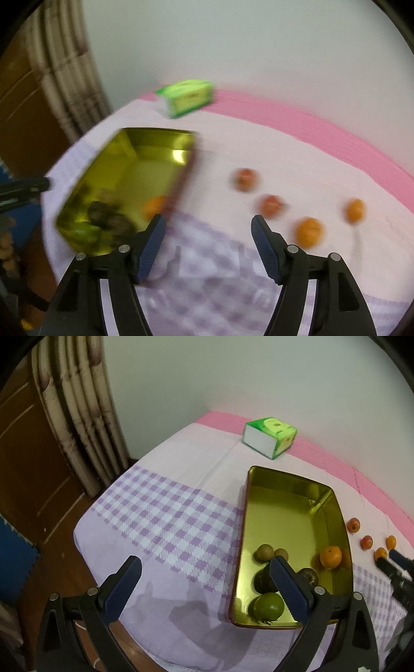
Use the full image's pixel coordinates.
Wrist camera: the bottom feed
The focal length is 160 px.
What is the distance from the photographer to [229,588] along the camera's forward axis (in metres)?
0.185

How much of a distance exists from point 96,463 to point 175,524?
2.952 feet

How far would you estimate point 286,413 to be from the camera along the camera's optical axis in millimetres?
401

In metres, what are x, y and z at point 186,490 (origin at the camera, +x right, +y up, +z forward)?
(-0.035, 0.038, 0.279)

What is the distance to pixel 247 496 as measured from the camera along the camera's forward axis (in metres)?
0.211

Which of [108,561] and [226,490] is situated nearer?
[108,561]

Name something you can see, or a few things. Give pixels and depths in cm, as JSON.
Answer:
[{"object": "green fruit", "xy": [268, 606], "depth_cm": 14.3}, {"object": "pink strip", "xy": [323, 452], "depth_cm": 39.7}, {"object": "purple checked sheet", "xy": [165, 514], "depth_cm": 25.0}, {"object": "green tissue box", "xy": [269, 438], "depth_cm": 31.3}, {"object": "gold metal tin", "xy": [297, 511], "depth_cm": 25.5}]

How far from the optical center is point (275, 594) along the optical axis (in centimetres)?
15.6

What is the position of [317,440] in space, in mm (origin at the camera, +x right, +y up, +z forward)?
(379, 242, 402)

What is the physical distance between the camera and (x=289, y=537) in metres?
0.227

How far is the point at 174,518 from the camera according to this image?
24.5 cm

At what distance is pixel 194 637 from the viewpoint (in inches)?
5.81

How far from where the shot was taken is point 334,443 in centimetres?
36.8

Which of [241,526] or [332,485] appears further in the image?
[332,485]

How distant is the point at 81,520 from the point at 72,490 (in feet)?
3.163

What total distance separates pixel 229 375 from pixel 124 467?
3.085 feet

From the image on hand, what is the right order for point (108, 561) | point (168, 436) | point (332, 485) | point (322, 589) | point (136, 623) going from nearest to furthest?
point (322, 589) → point (136, 623) → point (108, 561) → point (332, 485) → point (168, 436)

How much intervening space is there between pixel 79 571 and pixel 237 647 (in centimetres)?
95.0
